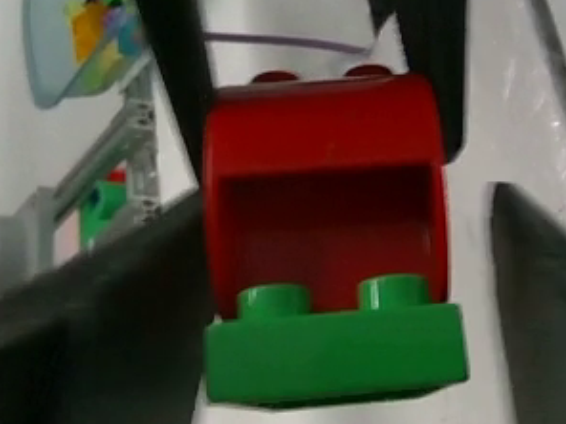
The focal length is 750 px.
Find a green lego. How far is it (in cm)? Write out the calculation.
Position in the image: (283, 354)
Edge pixels: (206, 351), (461, 332)
Size in pixels = sqrt((461 - 206)**2 + (351 - 332)**2) = 256 px
True size ~ 3.1 cm
Depth = focal length * true size / size in pixels = 750 * 3.1 / 256 = 9.1 cm
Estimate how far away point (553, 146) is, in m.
0.425
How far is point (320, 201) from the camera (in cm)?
10.5
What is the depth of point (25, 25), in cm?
98.3
